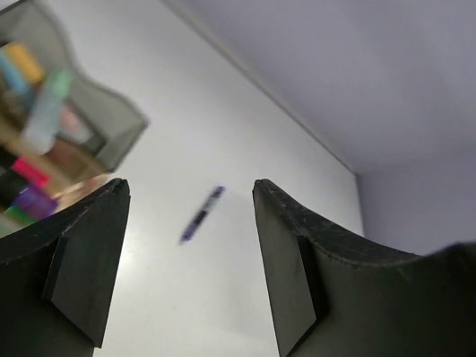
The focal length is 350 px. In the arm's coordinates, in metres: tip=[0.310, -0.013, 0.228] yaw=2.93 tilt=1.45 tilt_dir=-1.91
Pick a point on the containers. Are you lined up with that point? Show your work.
Containers: at (108, 118)
Where the gripper would land if it went straight down: (0, 258)
Offset right in the picture ≈ 0.058 m
Offset up in the picture ≈ 0.149 m
Picture right, in the arm's axes = (cos(yaw), sin(yaw)) = (cos(2.93), sin(2.93)) = (-0.978, 0.210)
Picture up, in the arm's axes = (-sin(yaw), cos(yaw)) = (-0.210, -0.978)
Move = offset right × picture right + offset up × picture up = 0.058 × (-0.978, 0.210) + 0.149 × (-0.210, -0.978) = (-0.088, -0.134) m
New position = tip + move = (0.310, -0.013) + (-0.088, -0.134) = (0.222, -0.147) m
Length of the move = √((-0.088)² + (-0.134)²) = 0.160 m
Lined up (within 0.02 m)? 0.160 ≥ 0.02, so no
